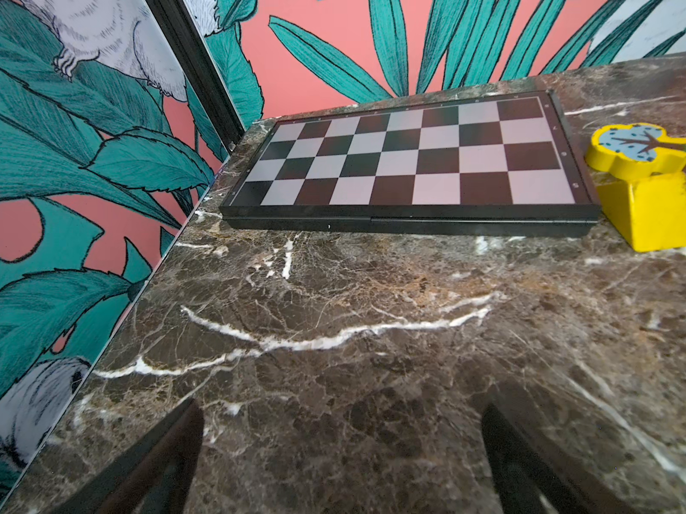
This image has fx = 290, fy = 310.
**What's the range from the camera to point <191, 166>? In centimetres, please. A rough figure will do.**
39 cm

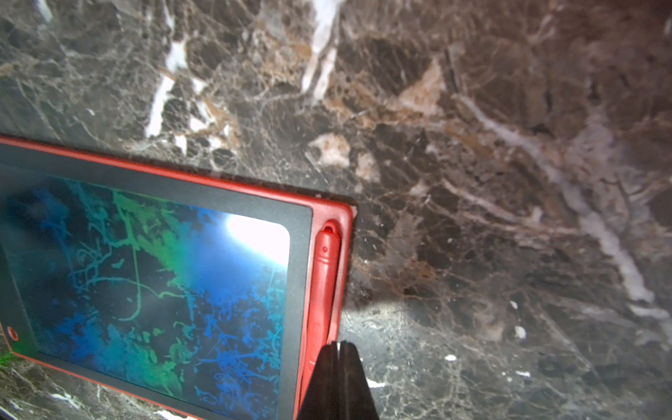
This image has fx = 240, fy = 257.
**What's the range from the camera to point <181, 243>? In centimetres, please. A rough figure will do.**
11 cm

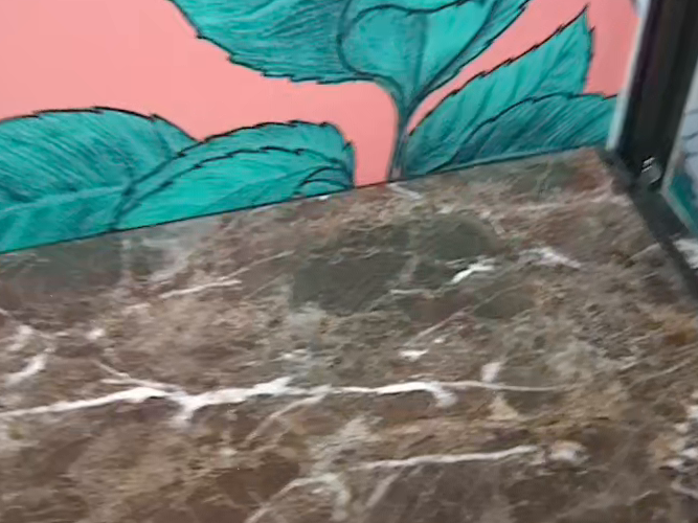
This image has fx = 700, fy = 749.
**What's the range from the camera to point <343, 50>? In centimetres, please. A rough figure will do.**
44 cm

